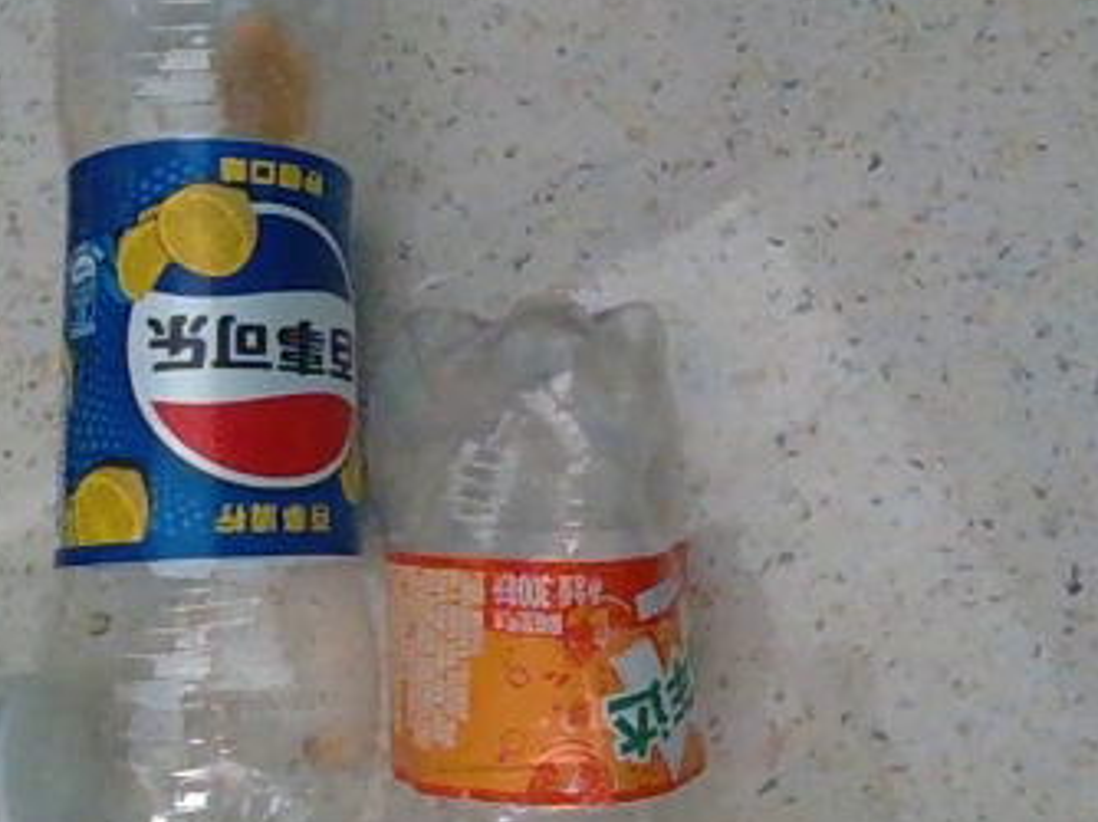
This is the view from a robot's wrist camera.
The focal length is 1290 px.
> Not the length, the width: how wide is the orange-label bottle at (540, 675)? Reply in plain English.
Maybe 2.1 inches.
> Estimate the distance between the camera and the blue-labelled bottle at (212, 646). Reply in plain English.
Somewhere near 8.8 inches.
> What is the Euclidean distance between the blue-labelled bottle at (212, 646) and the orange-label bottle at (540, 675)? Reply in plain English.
I'd say 2.3 inches.
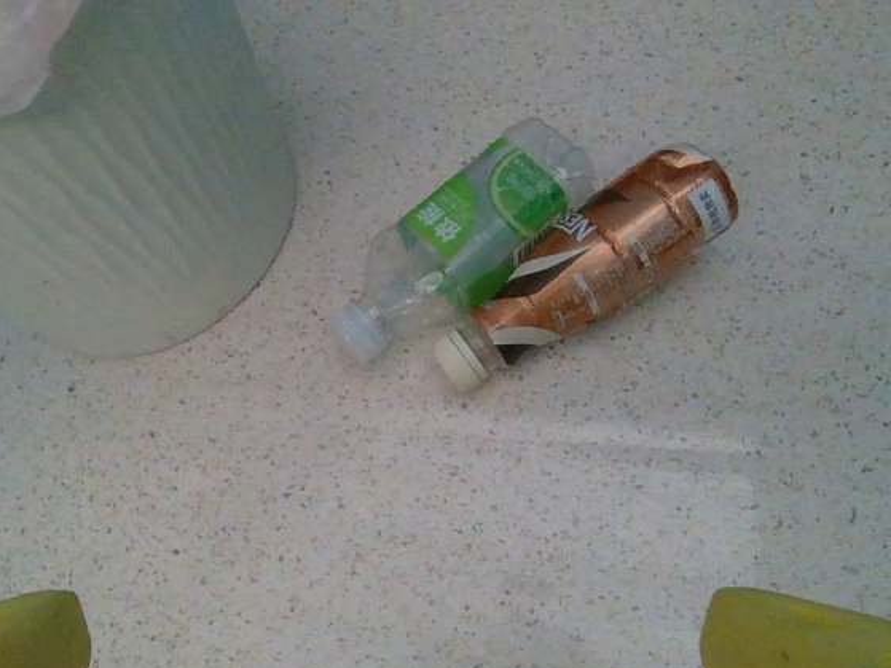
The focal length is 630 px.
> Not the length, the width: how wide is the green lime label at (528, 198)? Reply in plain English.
Maybe 1.5 inches.
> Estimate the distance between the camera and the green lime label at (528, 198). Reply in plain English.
Somewhere near 12.6 inches.
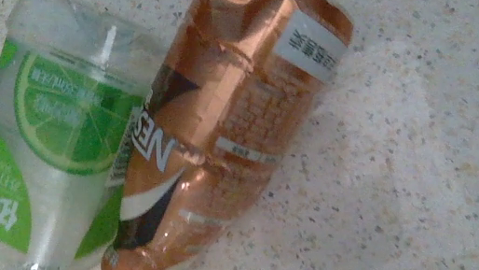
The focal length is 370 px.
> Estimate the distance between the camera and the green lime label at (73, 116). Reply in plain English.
Somewhere near 5.1 inches.
